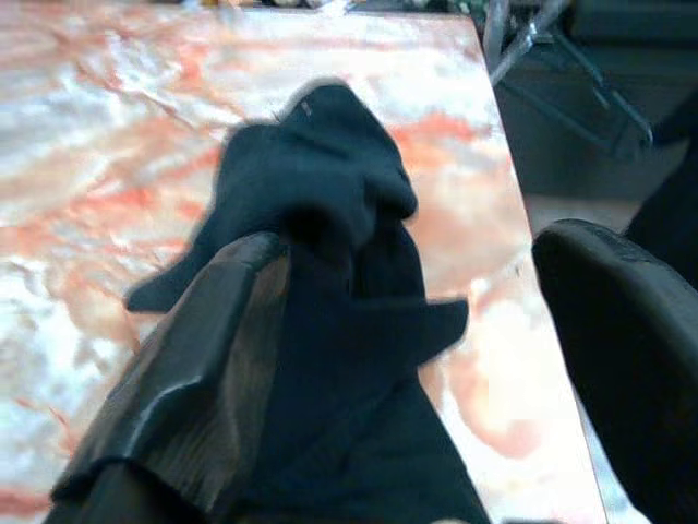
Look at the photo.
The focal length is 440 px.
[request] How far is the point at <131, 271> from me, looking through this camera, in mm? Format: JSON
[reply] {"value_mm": 259}
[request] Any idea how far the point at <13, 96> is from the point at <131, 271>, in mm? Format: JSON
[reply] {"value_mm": 312}
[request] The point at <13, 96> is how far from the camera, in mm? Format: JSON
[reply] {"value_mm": 430}
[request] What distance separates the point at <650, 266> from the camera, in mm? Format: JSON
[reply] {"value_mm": 71}
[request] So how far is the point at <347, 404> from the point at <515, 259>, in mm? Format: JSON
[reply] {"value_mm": 147}
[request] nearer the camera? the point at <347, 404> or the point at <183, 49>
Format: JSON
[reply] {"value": "point at <347, 404>"}
